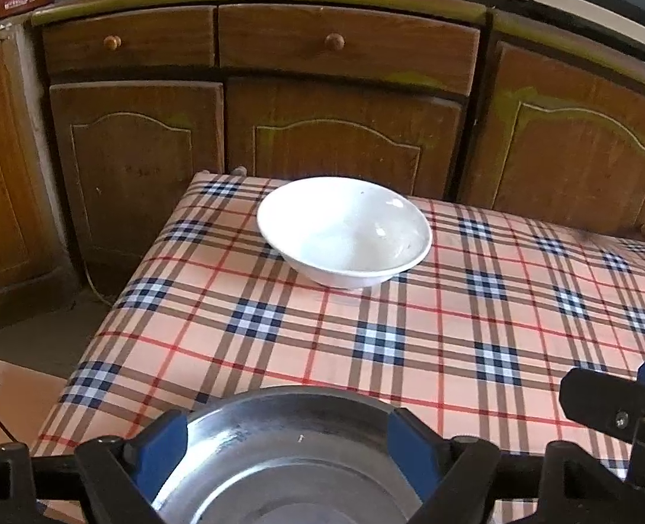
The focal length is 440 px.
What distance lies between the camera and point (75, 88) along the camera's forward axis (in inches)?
26.60

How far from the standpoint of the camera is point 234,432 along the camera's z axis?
0.25 metres

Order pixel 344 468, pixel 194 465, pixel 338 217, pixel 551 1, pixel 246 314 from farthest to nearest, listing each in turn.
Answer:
pixel 551 1, pixel 338 217, pixel 246 314, pixel 344 468, pixel 194 465

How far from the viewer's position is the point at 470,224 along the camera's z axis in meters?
0.50

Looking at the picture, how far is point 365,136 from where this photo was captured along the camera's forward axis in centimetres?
66.4

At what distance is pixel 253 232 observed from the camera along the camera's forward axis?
444 millimetres

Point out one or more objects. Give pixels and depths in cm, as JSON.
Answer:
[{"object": "steel plate", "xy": [286, 481], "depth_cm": 23.9}, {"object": "desk", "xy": [410, 338], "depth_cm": 34.9}]

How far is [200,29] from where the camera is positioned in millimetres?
580

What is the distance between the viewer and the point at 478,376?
323 millimetres

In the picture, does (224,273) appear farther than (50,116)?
No

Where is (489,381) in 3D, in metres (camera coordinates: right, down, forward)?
(0.131, 0.090, 0.319)

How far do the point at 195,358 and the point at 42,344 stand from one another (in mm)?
778

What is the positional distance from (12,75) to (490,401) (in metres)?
0.89

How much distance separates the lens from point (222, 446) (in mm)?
240

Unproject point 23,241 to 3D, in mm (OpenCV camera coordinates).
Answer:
(-640, -64, 802)

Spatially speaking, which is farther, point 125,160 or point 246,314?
point 125,160

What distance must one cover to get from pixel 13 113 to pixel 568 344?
0.94m

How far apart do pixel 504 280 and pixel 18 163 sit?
2.832 feet
